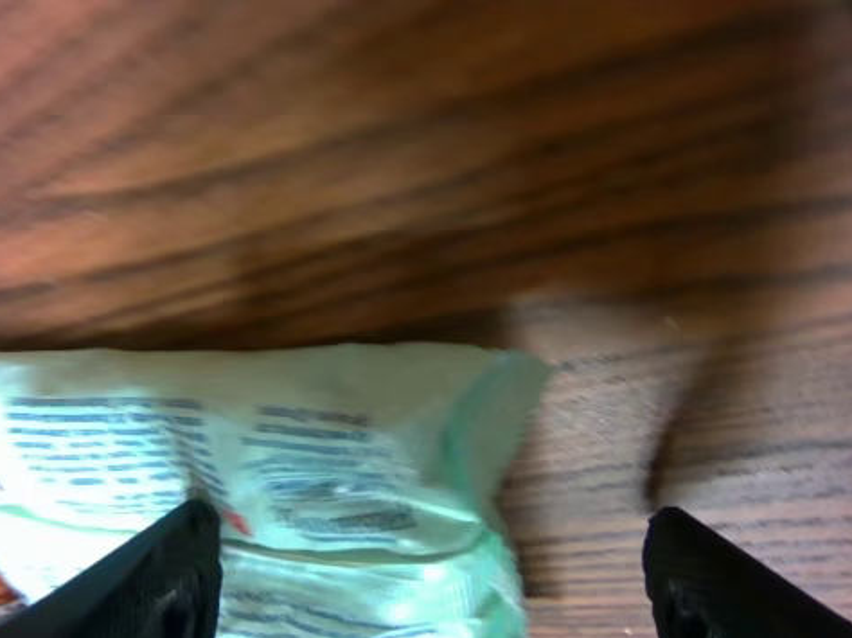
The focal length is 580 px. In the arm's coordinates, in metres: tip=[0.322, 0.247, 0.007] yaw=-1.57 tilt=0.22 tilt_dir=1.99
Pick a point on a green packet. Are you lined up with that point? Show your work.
Green packet: at (342, 443)
Spot straight below the gripper: (446, 534)
Gap right in the image: about -0.013 m
Gap up in the image: about 0.023 m
Image right, in the arm's axes = (cos(yaw), sin(yaw)) = (cos(-1.57), sin(-1.57)) = (0.001, -1.000)
Image up, in the arm's axes = (-sin(yaw), cos(yaw)) = (1.000, 0.001)
Move = gap right * image right + gap up * image up = -0.013 * (0.001, -1.000) + 0.023 * (1.000, 0.001) = (0.023, 0.013) m
New position = tip + move = (0.322, 0.247) + (0.023, 0.013) = (0.345, 0.260) m
Length of the move = sqrt(0.023^2 + 0.013^2) = 0.026 m
Lined up (within 0.02 m)? 0.026 >= 0.02, so no
